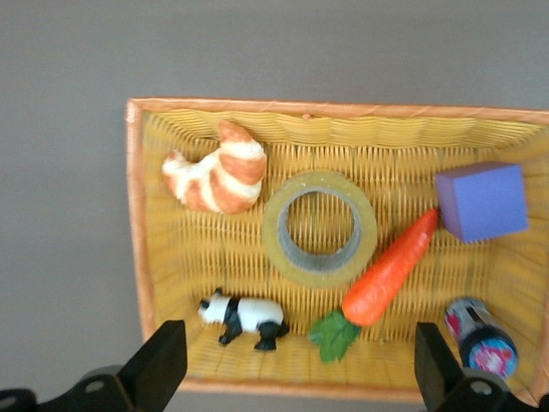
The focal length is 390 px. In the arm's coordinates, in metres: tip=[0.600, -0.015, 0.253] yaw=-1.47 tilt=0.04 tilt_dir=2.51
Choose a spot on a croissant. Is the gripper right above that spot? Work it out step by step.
Croissant: at (224, 182)
Spot straight below the gripper: (321, 227)
Gap right in the picture ≈ -0.088 m
Gap up in the picture ≈ 0.054 m
Picture right, in the arm's axes = (cos(yaw), sin(yaw)) = (cos(-1.47), sin(-1.47)) = (0.101, -0.995)
Picture up, in the arm's axes = (-sin(yaw), cos(yaw)) = (0.995, 0.101)
Move = gap right · picture right + gap up · picture up = -0.088 · (0.101, -0.995) + 0.054 · (0.995, 0.101) = (0.045, 0.093) m
Goal = tip + move = (0.600, -0.015) + (0.045, 0.093) = (0.645, 0.078) m
Length of the move = √(0.045² + 0.093²) = 0.103 m
Lined up (within 0.02 m)? 0.103 ≥ 0.02, so no
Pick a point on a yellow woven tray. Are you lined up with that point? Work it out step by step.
Yellow woven tray: at (389, 148)
Spot straight below the gripper: (321, 227)
Gap right in the picture ≈ 0.073 m
Gap up in the picture ≈ 0.083 m
Picture right, in the arm's axes = (cos(yaw), sin(yaw)) = (cos(-1.47), sin(-1.47)) = (0.101, -0.995)
Picture up, in the arm's axes = (-sin(yaw), cos(yaw)) = (0.995, 0.101)
Move = gap right · picture right + gap up · picture up = 0.073 · (0.101, -0.995) + 0.083 · (0.995, 0.101) = (0.090, -0.064) m
Goal = tip + move = (0.600, -0.015) + (0.090, -0.064) = (0.690, -0.079) m
Length of the move = √(0.090² + (-0.064)²) = 0.110 m
Lined up (within 0.02 m)? 0.110 ≥ 0.02, so no
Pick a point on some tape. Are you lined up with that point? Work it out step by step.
Tape: at (305, 268)
Spot straight below the gripper: (321, 227)
Gap right in the picture ≈ -0.015 m
Gap up in the picture ≈ -0.032 m
Picture right, in the arm's axes = (cos(yaw), sin(yaw)) = (cos(-1.47), sin(-1.47)) = (0.101, -0.995)
Picture up, in the arm's axes = (-sin(yaw), cos(yaw)) = (0.995, 0.101)
Move = gap right · picture right + gap up · picture up = -0.015 · (0.101, -0.995) + (-0.032) · (0.995, 0.101) = (-0.033, 0.012) m
Goal = tip + move = (0.600, -0.015) + (-0.033, 0.012) = (0.567, -0.003) m
Length of the move = √((-0.033)² + 0.012²) = 0.035 m
Lined up (within 0.02 m)? 0.035 ≥ 0.02, so no
